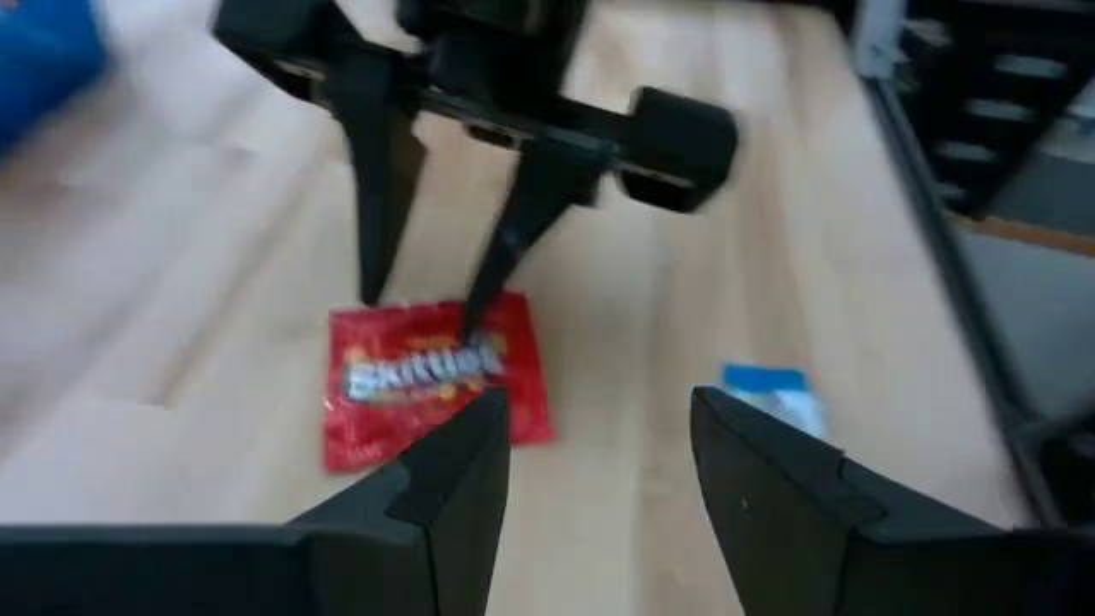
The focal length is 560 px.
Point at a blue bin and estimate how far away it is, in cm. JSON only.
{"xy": [52, 41], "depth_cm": 30.1}
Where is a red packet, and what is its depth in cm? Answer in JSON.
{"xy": [408, 375], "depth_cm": 21.9}
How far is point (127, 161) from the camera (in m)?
0.293
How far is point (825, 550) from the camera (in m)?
0.063
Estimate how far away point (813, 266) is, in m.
0.269
